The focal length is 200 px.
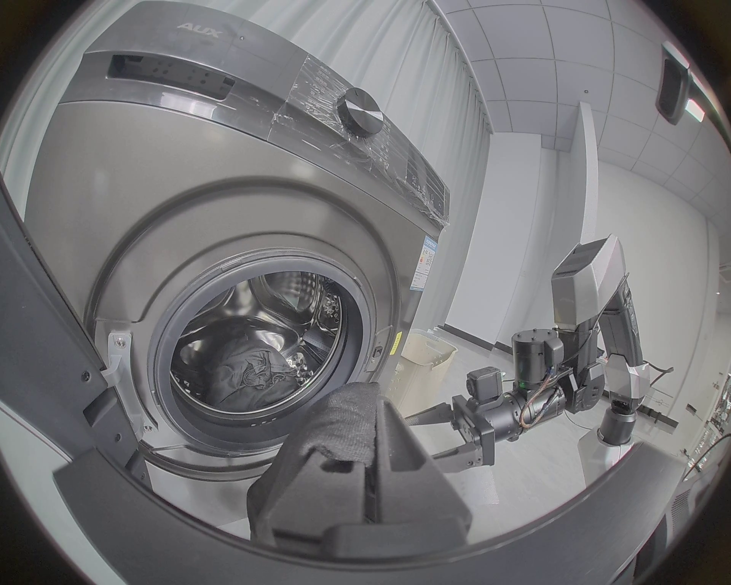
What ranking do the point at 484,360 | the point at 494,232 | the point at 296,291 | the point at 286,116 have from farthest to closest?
1. the point at 494,232
2. the point at 484,360
3. the point at 296,291
4. the point at 286,116

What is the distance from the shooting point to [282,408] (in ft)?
1.137

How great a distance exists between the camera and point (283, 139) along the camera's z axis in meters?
0.151

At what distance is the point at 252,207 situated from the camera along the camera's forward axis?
166 millimetres

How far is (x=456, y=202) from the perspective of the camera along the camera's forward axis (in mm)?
1670

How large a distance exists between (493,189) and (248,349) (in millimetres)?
2909

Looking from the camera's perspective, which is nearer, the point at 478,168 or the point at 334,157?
the point at 334,157

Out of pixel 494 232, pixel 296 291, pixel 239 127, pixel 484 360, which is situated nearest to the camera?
pixel 239 127

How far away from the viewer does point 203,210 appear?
13.5cm

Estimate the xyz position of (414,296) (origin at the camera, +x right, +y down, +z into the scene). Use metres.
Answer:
(0.109, 0.009, 0.433)

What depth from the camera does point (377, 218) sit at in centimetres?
27.5

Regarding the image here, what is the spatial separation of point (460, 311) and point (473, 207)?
4.170 ft

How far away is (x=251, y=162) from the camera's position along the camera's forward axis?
0.143 metres

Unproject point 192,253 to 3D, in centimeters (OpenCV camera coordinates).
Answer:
(-15.5, -3.4, 14.1)

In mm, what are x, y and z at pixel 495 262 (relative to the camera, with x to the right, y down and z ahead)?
(1563, -354, 2103)

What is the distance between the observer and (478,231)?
2.210 metres

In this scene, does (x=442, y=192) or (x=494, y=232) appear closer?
(x=442, y=192)

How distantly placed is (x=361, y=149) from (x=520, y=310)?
8.650 feet

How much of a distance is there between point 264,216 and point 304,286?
424 mm

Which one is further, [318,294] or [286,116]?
[318,294]

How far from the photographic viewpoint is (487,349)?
210.1cm

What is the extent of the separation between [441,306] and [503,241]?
112.0 cm

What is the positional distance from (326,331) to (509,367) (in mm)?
2061
